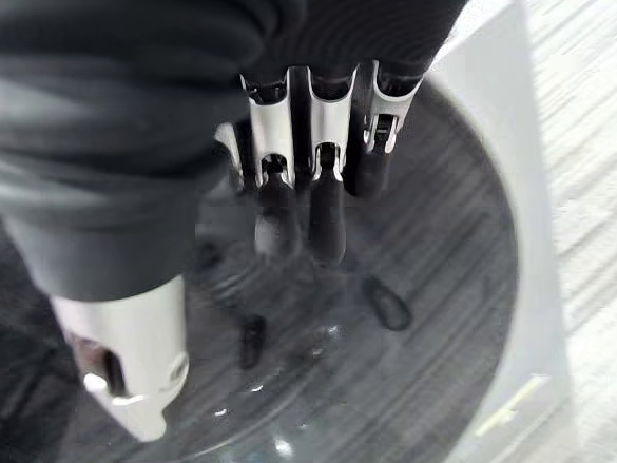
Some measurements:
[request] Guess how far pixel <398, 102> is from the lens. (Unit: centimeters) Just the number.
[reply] 11.3
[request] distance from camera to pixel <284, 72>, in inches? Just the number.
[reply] 3.5
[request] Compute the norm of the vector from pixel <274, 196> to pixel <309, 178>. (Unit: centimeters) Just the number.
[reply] 1.5
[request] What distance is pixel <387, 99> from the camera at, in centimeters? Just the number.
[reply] 11.2
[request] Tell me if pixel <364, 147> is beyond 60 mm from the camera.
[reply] Yes.
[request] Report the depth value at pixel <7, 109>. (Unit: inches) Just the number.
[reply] 1.9
